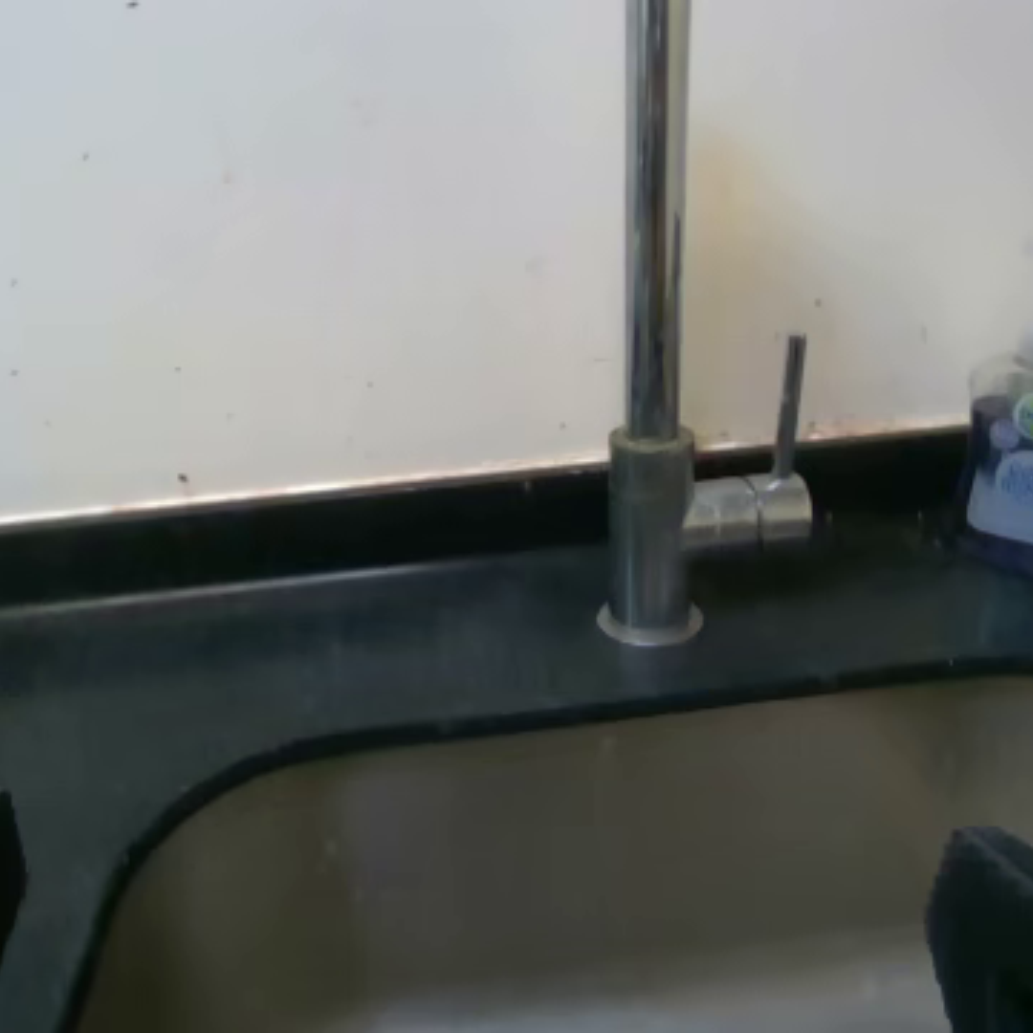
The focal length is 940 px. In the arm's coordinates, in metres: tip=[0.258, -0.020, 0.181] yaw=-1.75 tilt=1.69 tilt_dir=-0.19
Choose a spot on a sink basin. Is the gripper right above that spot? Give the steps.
Sink basin: at (710, 833)
Going straight down, the gripper lands: below the picture
Offset right in the picture ≈ 0.059 m
Offset up in the picture ≈ 0.248 m
Picture right, in the arm's axes = (cos(yaw), sin(yaw)) = (cos(-1.75), sin(-1.75)) = (-0.178, -0.984)
Picture up, in the arm's axes = (-sin(yaw), cos(yaw)) = (0.984, -0.178)
Move = offset right × picture right + offset up × picture up = 0.059 × (-0.178, -0.984) + 0.248 × (0.984, -0.178) = (0.234, -0.102) m
Target = tip + move = (0.258, -0.020) + (0.234, -0.102) = (0.492, -0.122) m
Length of the move = √(0.234² + (-0.102)²) = 0.255 m
Lined up (within 0.02 m)? 0.255 ≥ 0.02, so no
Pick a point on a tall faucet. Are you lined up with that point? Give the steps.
Tall faucet: at (647, 319)
Going straight down, the gripper lands: below the picture
Offset right in the picture ≈ 0.049 m
Offset up in the picture ≈ 0.376 m
Picture right, in the arm's axes = (cos(yaw), sin(yaw)) = (cos(-1.75), sin(-1.75)) = (-0.178, -0.984)
Picture up, in the arm's axes = (-sin(yaw), cos(yaw)) = (0.984, -0.178)
Move = offset right × picture right + offset up × picture up = 0.049 × (-0.178, -0.984) + 0.376 × (0.984, -0.178) = (0.361, -0.115) m
Target = tip + move = (0.258, -0.020) + (0.361, -0.115) = (0.619, -0.135) m
Length of the move = √(0.361² + (-0.115)²) = 0.379 m
Lined up (within 0.02 m)? 0.379 ≥ 0.02, so no
